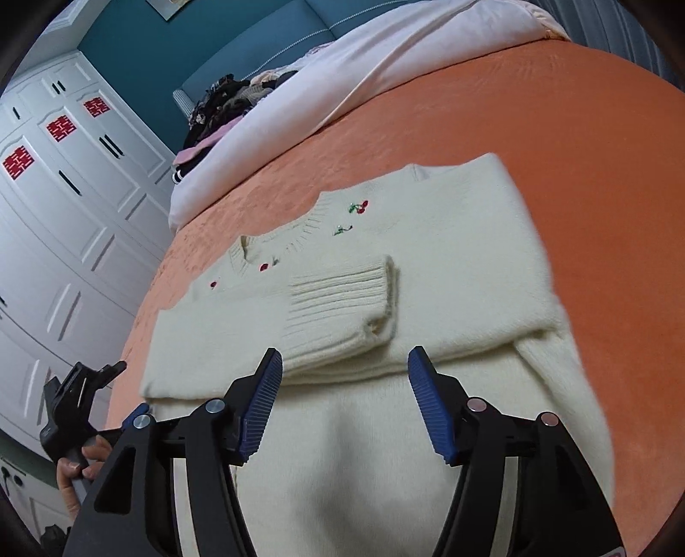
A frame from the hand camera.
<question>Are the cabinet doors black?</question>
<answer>No, they are white.</answer>
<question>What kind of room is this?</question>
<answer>A bedroom</answer>
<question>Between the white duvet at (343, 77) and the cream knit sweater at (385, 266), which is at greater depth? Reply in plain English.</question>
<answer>Of the white duvet at (343, 77) and the cream knit sweater at (385, 266), the one sitting further away is the white duvet.</answer>
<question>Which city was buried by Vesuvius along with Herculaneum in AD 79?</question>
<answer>Pompeii</answer>
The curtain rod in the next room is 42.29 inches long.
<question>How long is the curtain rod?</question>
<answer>42.29 inches</answer>
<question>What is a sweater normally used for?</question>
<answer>Keeping the upper body warm</answer>
